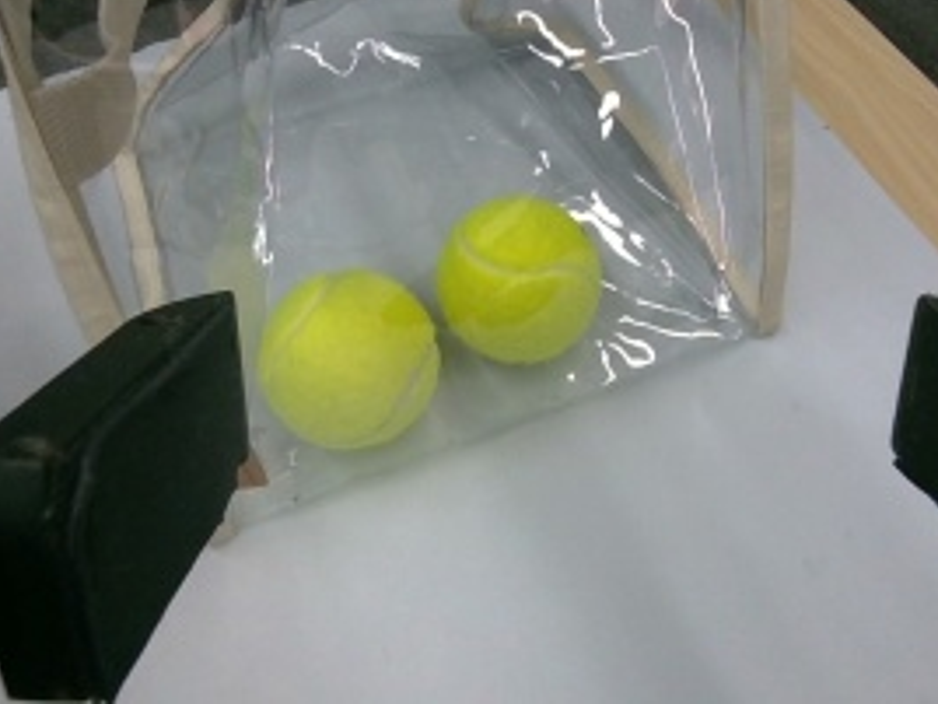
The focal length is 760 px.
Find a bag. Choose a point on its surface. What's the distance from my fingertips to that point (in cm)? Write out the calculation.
Where the fingertips would meet: at (565, 341), depth: about 11.2 cm
Bag: at (323, 57), depth: about 41.0 cm
Ahead = object depth - fingertip depth = 41.0 - 11.2 = 29.8 cm
Right of the fingertips: about -10.7 cm
Down from the fingertips: about -13.1 cm
Distance = sqrt(ahead^2 + right^2 + down^2) = sqrt(29.8^2 + (-10.7)^2 + (-13.1)^2) = 34.3 cm
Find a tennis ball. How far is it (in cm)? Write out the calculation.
Position in the image: (351, 355)
Edges: (260, 359), (439, 359)
Size in the image = 439 - 260 = 179 px
Real size: about 6.4 cm
Depth = focal length * real size / size in the image = 760 * 6.4 / 179 = 27.2 cm
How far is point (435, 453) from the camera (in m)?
0.304
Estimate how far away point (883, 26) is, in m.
1.386
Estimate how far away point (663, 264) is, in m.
0.352
